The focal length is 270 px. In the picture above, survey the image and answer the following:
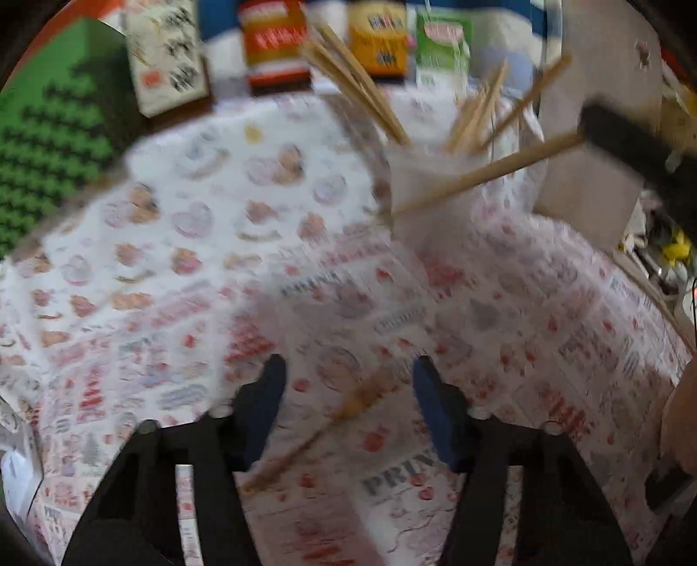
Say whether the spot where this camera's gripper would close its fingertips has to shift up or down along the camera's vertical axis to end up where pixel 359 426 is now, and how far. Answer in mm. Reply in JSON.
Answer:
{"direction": "down", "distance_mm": 45}

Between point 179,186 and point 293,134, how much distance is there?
4.02 inches

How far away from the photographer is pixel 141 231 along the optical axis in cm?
17.4

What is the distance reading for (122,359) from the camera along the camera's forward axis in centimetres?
17.5

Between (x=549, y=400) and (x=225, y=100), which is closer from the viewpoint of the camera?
(x=549, y=400)

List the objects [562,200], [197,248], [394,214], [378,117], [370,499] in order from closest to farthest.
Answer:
[370,499]
[378,117]
[197,248]
[394,214]
[562,200]

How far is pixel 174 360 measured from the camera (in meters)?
0.177

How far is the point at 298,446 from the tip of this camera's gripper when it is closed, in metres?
0.063

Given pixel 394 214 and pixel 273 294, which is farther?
pixel 394 214

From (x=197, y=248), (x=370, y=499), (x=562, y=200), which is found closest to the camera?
(x=370, y=499)

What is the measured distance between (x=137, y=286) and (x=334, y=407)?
215mm

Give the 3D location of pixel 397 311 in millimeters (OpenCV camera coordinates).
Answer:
(38, 16, 202)

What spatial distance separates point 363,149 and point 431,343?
0.185 metres

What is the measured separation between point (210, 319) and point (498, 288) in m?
0.252

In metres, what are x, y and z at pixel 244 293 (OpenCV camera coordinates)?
(-0.090, 0.002, 0.224)

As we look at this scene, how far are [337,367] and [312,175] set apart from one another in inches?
6.56

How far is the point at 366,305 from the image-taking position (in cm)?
20.8

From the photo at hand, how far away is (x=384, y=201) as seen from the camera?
0.284 metres

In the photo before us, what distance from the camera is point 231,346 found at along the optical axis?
18.6cm

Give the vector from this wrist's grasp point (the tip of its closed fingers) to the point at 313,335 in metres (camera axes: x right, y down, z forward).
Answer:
(-0.024, -0.002, 0.060)

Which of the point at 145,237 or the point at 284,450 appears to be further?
the point at 145,237

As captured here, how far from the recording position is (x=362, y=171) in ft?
0.813

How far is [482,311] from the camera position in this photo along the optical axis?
19.7 centimetres

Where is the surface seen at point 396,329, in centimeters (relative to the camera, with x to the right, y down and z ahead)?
(3.6, 2.8, 19.1)

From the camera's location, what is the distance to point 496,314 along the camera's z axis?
19.3 cm

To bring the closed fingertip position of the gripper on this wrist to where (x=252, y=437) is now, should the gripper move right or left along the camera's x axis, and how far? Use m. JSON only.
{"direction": "left", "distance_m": 0.029}

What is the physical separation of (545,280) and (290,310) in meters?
0.245
